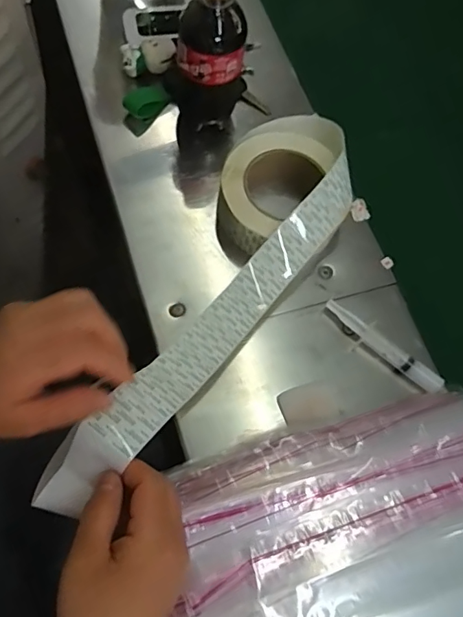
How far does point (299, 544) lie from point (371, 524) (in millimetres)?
54

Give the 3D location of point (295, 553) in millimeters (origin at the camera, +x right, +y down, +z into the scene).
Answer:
(42, 168, 329)

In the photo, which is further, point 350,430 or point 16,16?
point 16,16

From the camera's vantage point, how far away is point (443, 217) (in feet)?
1.953

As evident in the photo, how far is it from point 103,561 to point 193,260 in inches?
11.08

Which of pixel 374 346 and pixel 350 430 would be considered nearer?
pixel 350 430

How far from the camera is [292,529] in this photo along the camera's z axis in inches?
13.20

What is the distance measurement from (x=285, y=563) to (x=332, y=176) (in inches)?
12.36

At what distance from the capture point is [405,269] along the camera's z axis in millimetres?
594

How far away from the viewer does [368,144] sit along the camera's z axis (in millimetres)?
588

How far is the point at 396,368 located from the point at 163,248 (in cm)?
24.1

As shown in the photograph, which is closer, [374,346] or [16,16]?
[374,346]

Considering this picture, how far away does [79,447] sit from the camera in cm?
30.2

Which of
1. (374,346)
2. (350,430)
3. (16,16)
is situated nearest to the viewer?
(350,430)

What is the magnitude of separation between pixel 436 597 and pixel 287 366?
199mm

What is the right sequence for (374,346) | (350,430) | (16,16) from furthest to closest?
(16,16)
(374,346)
(350,430)

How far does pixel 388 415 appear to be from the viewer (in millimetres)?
397

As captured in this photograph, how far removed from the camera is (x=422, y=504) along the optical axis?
0.352 metres

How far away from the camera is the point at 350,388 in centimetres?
43.3

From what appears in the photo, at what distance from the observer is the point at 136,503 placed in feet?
0.886

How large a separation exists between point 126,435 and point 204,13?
35.3 centimetres

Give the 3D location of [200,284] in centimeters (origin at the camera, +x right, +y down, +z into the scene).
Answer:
(-3.1, -2.0, 45.6)

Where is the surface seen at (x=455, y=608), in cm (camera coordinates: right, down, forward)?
(14.9, 20.3, 33.1)
